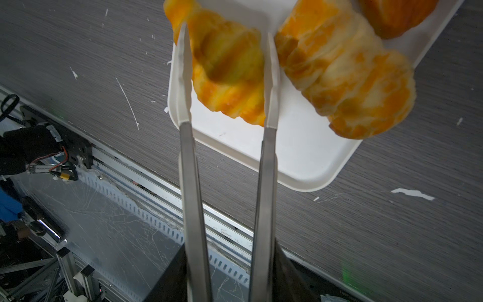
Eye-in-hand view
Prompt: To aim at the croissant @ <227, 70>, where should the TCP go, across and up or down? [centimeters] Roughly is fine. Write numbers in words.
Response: zero centimetres to the left, then eight centimetres up

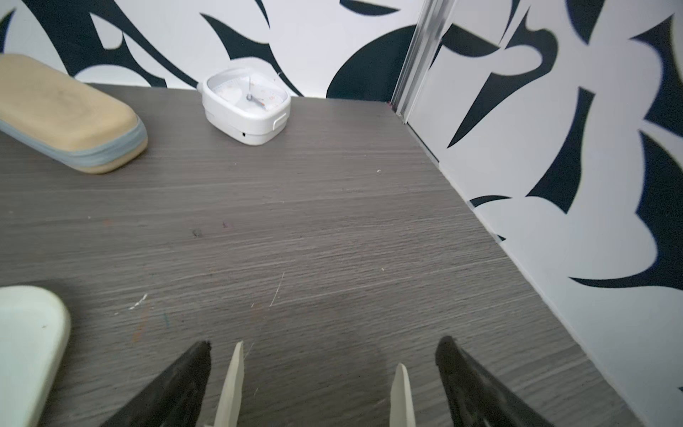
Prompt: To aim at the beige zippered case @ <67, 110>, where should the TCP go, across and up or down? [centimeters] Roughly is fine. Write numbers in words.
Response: twenty-two centimetres to the left, then seven centimetres up

